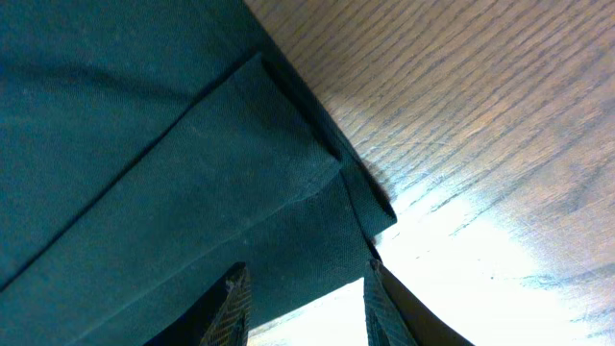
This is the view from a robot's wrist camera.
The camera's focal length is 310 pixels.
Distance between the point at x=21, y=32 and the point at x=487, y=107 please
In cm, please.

22.7

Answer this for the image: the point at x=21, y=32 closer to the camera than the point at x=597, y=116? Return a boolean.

false

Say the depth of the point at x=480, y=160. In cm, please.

14.2

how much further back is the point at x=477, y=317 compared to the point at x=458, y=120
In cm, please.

2.8

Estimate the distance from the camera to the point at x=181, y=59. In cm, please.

14.9

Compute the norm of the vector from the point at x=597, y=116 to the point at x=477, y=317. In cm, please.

11.2

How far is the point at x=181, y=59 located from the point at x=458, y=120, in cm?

13.2

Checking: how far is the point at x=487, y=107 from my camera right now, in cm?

13.5

